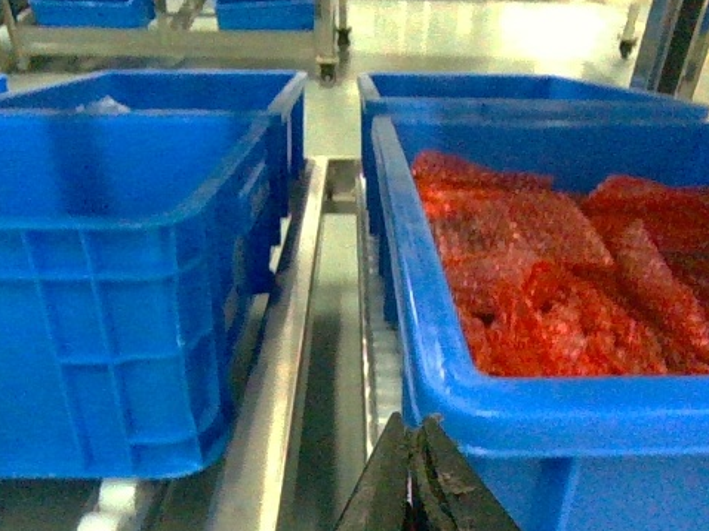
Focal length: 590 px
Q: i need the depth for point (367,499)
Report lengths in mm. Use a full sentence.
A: The distance between the lens and point (367,499) is 75 mm.
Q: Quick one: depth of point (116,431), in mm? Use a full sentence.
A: From the lens, point (116,431) is about 332 mm away.
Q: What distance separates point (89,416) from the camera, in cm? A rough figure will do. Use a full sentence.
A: Measured from the camera, point (89,416) is 33 cm away.
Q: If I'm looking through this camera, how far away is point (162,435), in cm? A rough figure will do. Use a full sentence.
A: From the lens, point (162,435) is about 33 cm away.
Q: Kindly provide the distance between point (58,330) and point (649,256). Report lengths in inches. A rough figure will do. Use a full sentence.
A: A straight line from point (58,330) to point (649,256) would be 16 in long.
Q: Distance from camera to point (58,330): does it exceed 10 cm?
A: Yes
